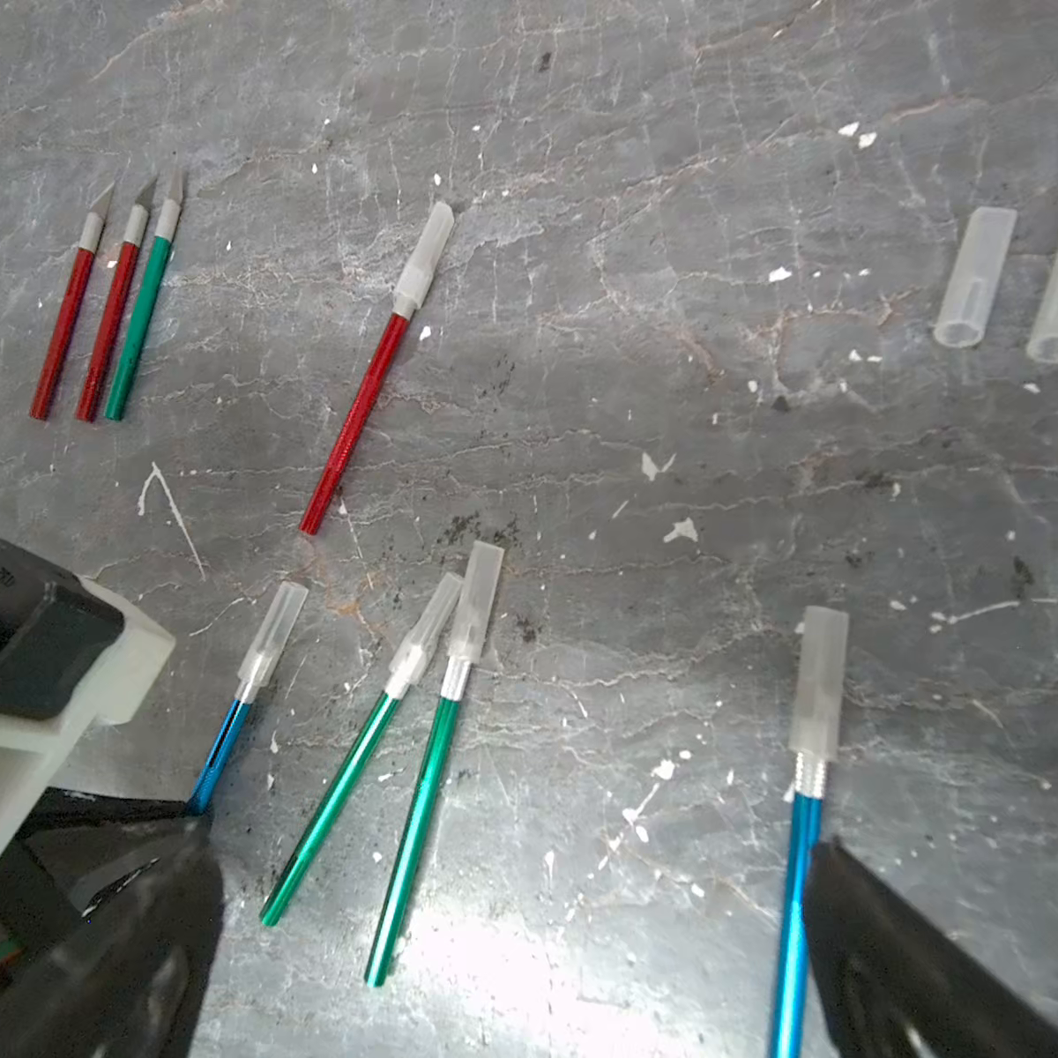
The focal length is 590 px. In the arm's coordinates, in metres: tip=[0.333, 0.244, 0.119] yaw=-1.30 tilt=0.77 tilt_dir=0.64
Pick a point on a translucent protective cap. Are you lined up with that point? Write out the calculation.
Translucent protective cap: pixel (971, 288)
Spot straight below the gripper: (631, 778)
Gap right in the image ≈ 0.108 m
Gap up in the image ≈ 0.133 m
Image right, in the arm's axes = (cos(yaw), sin(yaw)) = (cos(-1.30), sin(-1.30)) = (0.267, -0.964)
Image up, in the arm's axes = (-sin(yaw), cos(yaw)) = (0.964, 0.267)
Move = gap right × image right + gap up × image up = 0.108 × (0.267, -0.964) + 0.133 × (0.964, 0.267) = (0.157, -0.069) m
Target = tip + move = (0.333, 0.244) + (0.157, -0.069) = (0.490, 0.175) m
Length of the move = √(0.157² + (-0.069)²) = 0.171 m
Lined up (within 0.02 m)? 0.171 ≥ 0.02, so no
